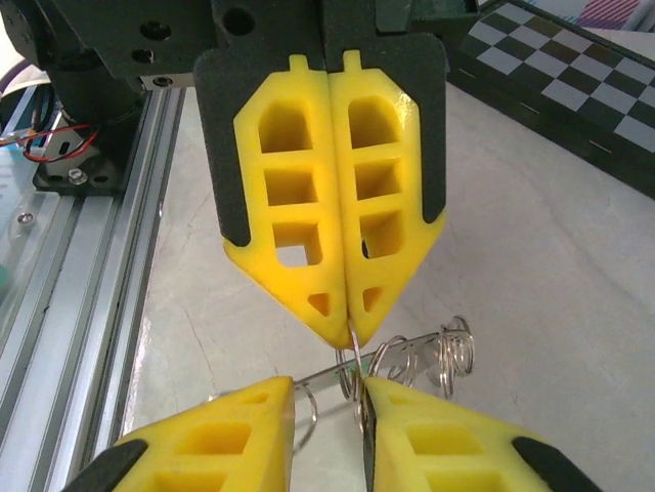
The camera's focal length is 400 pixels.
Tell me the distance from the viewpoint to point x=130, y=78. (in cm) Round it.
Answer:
10 cm
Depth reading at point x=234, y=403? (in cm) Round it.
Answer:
8 cm
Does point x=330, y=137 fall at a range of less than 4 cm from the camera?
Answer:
No
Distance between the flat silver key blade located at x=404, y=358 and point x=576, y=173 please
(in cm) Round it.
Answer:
29 cm
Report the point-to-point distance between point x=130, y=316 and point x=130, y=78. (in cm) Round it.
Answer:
21 cm
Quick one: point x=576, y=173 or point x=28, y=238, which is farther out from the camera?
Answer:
Point x=576, y=173
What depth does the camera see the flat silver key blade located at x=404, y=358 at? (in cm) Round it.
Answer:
27 cm
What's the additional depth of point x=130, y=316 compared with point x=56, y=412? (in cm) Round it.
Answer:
4 cm
